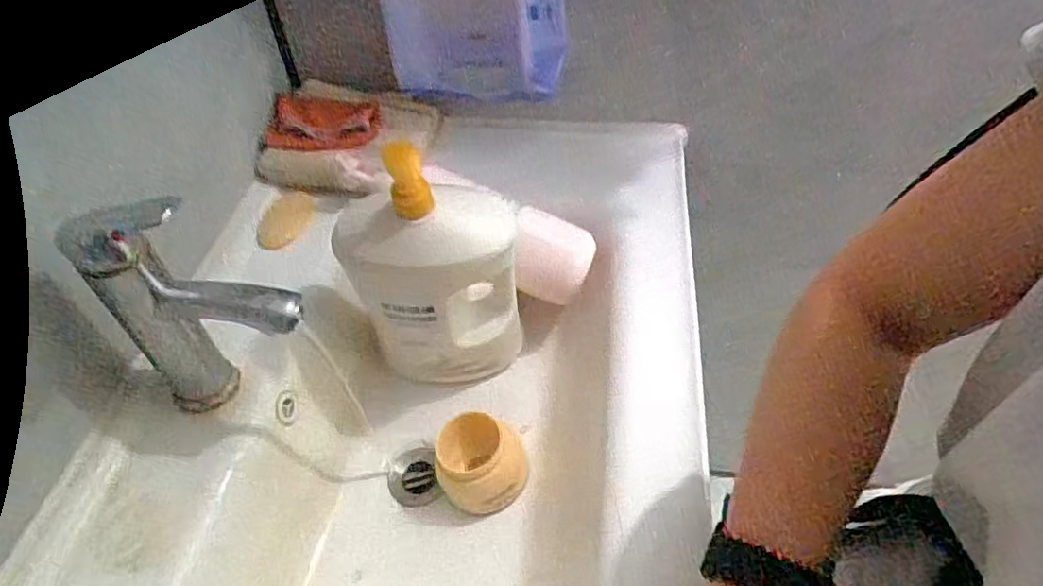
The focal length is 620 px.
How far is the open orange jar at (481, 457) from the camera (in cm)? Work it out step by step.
Edges: (481, 411), (481, 516)
True span ~ 9.4 cm
Span in the image = 516 - 411 = 105 px
Depth = focal length * true span / span in the image = 620 * 9.4 / 105 = 55.5 cm
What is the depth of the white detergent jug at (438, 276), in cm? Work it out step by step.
Edges: (409, 142), (409, 378)
True span ~ 21.1 cm
Span in the image = 378 - 142 = 236 px
Depth = focal length * true span / span in the image = 620 * 21.1 / 236 = 55.4 cm
